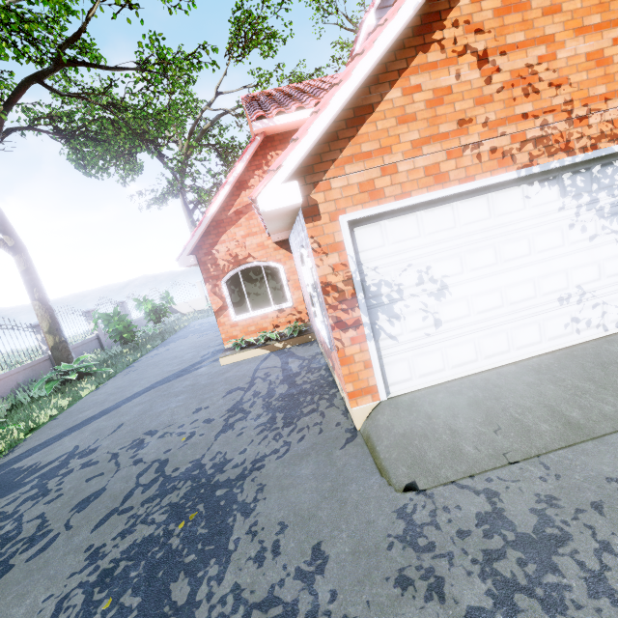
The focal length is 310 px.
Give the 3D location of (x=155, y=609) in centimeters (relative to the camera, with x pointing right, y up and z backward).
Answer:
(-130, -255, -262)

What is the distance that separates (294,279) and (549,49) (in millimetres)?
7363

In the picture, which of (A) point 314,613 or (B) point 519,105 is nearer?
(A) point 314,613

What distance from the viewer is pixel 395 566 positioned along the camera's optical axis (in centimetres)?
247

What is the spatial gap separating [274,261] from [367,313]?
620cm

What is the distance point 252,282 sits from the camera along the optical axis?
984cm

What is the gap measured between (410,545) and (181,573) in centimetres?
213

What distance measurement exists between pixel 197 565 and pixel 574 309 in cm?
569

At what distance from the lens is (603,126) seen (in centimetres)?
400

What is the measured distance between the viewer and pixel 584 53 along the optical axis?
383cm

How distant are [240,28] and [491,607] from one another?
22680 mm

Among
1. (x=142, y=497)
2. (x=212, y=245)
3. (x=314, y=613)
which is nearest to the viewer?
(x=314, y=613)

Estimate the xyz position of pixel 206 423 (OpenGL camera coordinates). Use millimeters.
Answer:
(-1915, -2131, -5754)

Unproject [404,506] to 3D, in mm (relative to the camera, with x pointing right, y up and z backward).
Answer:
(918, -1906, -2982)

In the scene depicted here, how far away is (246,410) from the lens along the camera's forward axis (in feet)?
19.1

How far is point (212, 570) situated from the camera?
2.84m

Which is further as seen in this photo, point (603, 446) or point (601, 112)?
point (601, 112)

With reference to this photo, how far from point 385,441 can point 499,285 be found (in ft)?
8.76

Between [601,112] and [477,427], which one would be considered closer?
[477,427]

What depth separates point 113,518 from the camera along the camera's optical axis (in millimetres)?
3869

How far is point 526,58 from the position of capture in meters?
3.77

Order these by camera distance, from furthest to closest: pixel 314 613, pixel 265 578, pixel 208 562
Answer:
pixel 208 562, pixel 265 578, pixel 314 613

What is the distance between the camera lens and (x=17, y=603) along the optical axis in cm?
301
